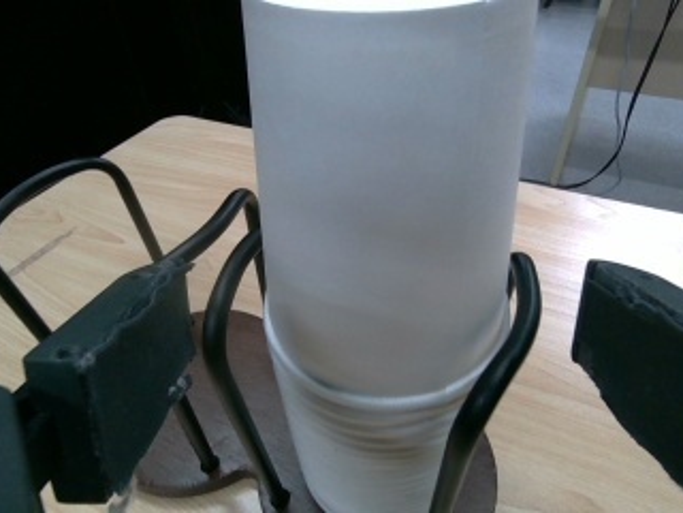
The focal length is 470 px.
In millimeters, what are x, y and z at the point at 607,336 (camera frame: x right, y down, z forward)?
(47, 14, 81)

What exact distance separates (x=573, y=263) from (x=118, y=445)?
310mm

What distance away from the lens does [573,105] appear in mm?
1370

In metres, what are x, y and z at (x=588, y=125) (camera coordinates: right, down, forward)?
(0.944, -0.503, 1.761)

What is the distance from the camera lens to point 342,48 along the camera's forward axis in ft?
0.234

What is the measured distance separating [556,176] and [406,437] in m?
1.588

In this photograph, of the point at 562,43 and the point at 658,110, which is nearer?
the point at 658,110

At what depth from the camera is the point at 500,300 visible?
11.8cm

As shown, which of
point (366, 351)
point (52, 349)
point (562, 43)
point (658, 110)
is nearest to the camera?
point (52, 349)

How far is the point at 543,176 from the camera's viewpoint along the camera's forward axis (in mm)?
1560

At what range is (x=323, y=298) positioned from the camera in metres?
0.105

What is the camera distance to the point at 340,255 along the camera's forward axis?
0.316 feet

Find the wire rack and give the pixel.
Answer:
[494,385]

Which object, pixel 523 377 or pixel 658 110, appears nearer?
pixel 523 377

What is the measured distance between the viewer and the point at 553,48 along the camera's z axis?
241.3 cm

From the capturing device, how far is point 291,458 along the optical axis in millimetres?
212

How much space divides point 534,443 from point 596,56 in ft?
4.281

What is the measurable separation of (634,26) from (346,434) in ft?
4.510
